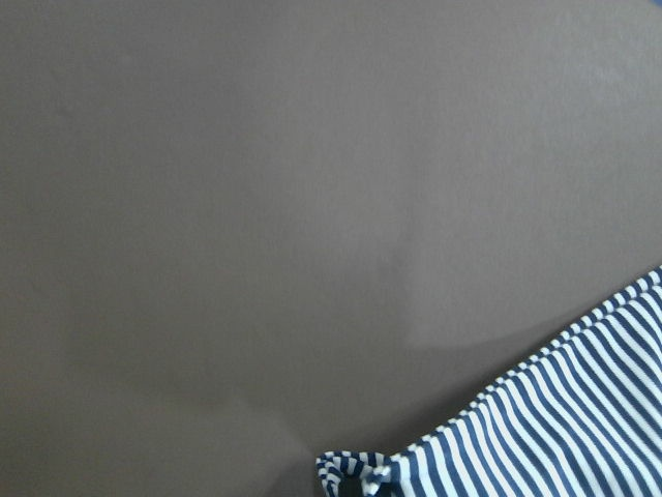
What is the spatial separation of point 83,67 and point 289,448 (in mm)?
167

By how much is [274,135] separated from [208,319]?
0.251 ft

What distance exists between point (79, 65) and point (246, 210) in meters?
0.086

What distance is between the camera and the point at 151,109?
18.7cm

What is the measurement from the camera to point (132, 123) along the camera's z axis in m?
0.186

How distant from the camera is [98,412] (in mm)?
179

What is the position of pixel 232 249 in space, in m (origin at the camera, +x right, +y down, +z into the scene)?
(-0.038, -0.001, 0.187)

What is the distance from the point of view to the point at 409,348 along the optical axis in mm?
191

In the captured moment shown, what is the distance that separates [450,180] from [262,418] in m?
0.120

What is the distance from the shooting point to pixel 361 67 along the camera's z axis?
0.642 feet

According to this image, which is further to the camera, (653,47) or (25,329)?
(653,47)

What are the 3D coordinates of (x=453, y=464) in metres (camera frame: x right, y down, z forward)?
(0.042, 0.073, 0.165)

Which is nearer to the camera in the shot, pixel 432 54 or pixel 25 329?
pixel 25 329

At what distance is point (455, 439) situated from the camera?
169 millimetres

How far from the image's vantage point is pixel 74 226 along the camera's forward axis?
7.16 inches

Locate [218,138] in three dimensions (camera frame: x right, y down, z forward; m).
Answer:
(-0.044, -0.044, 0.189)

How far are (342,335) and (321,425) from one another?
35mm

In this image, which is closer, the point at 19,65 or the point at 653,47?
the point at 19,65

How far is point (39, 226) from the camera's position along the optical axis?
181 mm

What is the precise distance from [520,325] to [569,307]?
22mm

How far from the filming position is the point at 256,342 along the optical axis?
18.5cm
